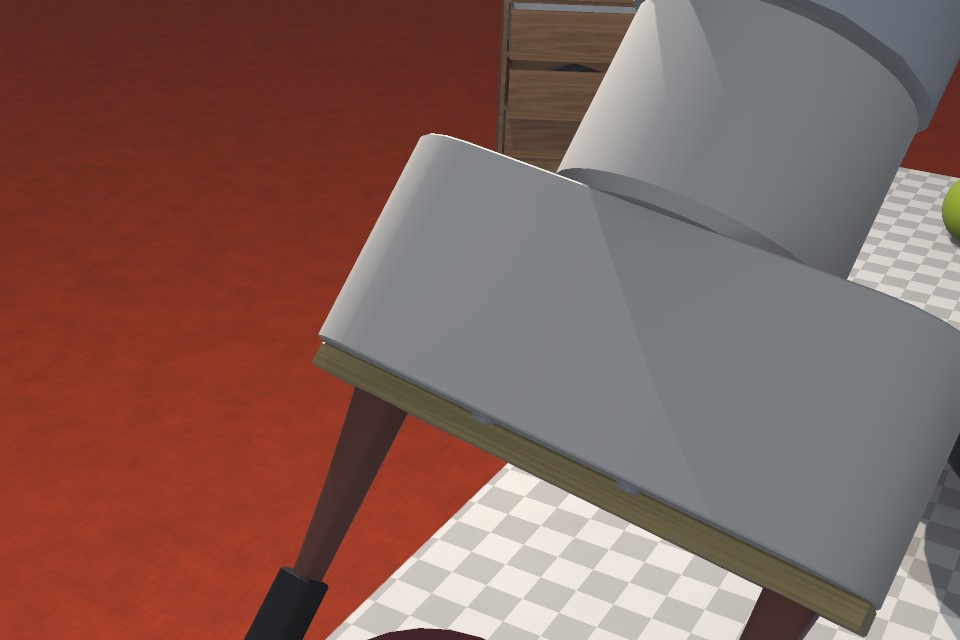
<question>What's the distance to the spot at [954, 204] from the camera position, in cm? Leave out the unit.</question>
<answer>103.9</answer>
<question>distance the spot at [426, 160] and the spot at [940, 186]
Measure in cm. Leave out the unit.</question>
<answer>104.6</answer>
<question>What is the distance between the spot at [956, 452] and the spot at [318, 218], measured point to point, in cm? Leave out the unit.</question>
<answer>236.2</answer>
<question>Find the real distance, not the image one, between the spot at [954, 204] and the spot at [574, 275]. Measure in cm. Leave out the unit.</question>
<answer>88.2</answer>
